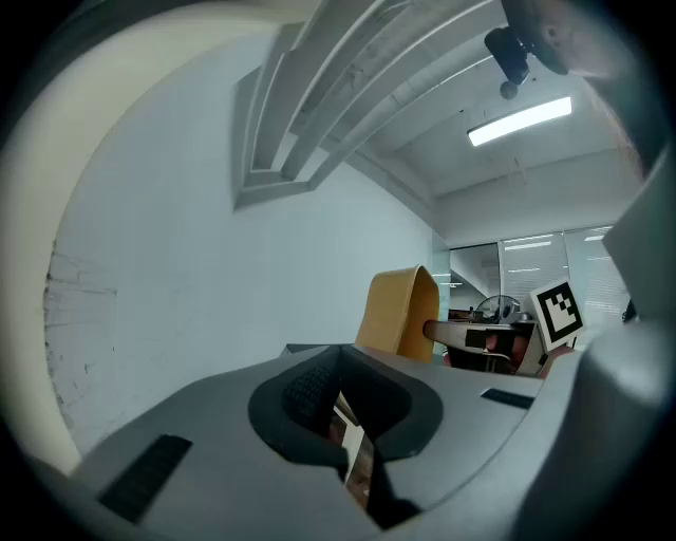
The estimated distance from the container seen at (399, 312) to the surface at (477, 191) is 3.93m.
From the lens, the container seen at (399, 312) is about 0.12m away.
Out of the surface at (285, 216) and the surface at (444, 241), closest to the camera is the surface at (285, 216).
The range from the camera to the surface at (343, 318) is 1.43m.
Along the camera's viewing axis, the surface at (266, 179) is 1.13m out.
Of the surface at (477, 191) and the surface at (262, 242), the one in front from the camera's view is the surface at (262, 242).
